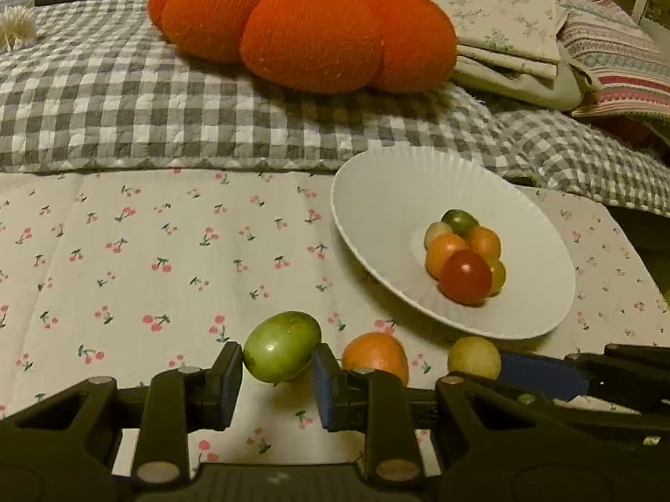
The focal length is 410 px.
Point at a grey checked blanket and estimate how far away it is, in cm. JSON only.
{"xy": [102, 94], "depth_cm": 33.3}
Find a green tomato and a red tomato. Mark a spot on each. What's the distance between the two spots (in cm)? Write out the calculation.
Green tomato: at (278, 349), depth ≈ 15.8 cm
Red tomato: at (466, 275), depth ≈ 24.5 cm
Difference in the image plane ≈ 12.5 cm
Depth difference = 24.5 - 15.8 = 8.7 cm
Straight-line distance = sqrt(difference in the image plane^2 + depth difference^2) = sqrt(12.5^2 + 8.7^2) = 15.2 cm
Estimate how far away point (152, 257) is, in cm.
28.0
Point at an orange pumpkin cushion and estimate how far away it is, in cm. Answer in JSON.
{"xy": [320, 35], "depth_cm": 31.0}
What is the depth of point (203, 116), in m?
0.346
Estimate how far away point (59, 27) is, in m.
0.500
